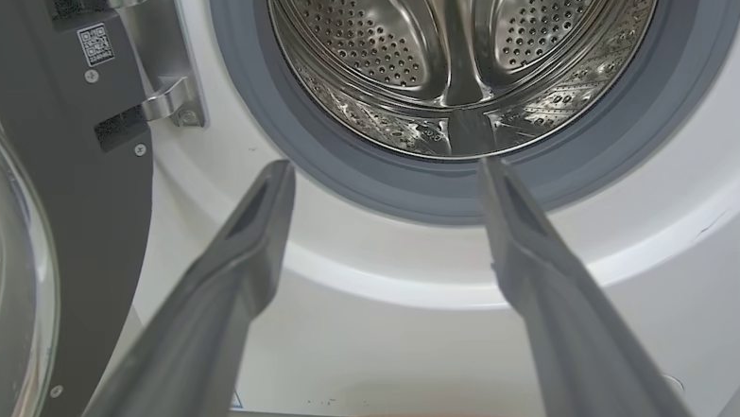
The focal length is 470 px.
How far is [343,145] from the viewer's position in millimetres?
406

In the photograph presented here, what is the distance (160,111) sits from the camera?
31.6cm

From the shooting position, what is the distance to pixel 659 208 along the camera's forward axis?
0.368 m

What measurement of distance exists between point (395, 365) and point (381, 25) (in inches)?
18.41

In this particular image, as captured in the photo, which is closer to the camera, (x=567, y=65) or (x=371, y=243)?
(x=371, y=243)

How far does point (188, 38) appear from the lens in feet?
1.048

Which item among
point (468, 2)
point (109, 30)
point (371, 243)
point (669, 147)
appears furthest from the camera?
point (468, 2)

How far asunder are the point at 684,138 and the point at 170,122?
1.263ft

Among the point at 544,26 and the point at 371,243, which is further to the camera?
the point at 544,26

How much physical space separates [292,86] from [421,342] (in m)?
0.273

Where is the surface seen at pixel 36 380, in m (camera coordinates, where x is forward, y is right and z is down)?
(0.205, -0.137, 0.070)

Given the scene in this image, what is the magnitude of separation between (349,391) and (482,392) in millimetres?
144

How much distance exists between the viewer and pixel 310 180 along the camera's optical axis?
1.268ft

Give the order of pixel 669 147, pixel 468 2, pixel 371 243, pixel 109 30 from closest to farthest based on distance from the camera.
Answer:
pixel 109 30 → pixel 669 147 → pixel 371 243 → pixel 468 2

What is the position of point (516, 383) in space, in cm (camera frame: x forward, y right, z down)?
(50.4, 15.1, 18.0)

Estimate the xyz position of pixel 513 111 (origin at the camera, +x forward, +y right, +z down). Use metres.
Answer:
(0.698, 0.220, -0.149)

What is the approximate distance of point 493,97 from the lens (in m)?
0.723

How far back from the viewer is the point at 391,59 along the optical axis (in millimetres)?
710

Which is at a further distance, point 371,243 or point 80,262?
point 371,243

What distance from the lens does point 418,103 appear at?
0.745 metres

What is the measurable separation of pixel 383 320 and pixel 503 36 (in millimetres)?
454

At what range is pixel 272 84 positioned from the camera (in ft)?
1.100

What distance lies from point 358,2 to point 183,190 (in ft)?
1.383
